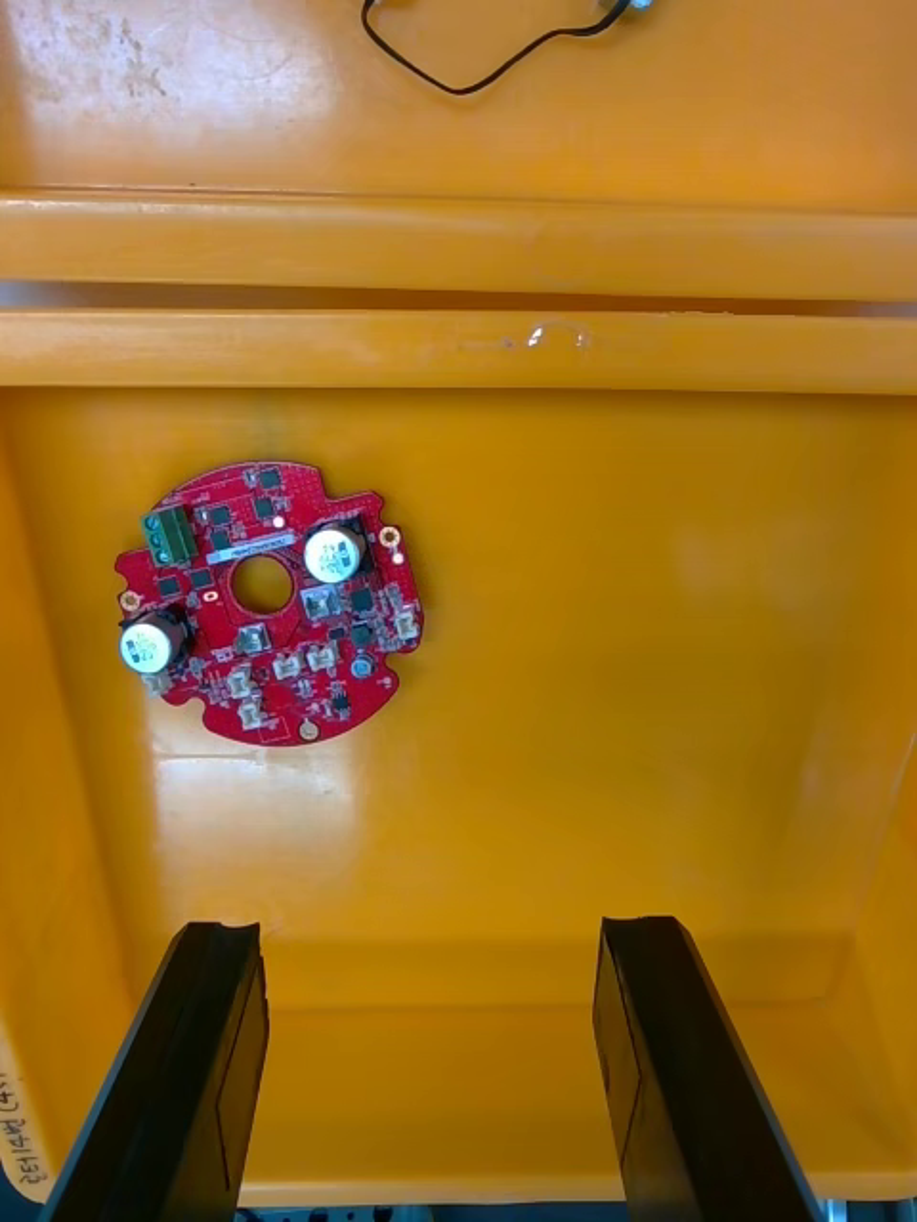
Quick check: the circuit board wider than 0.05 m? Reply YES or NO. YES
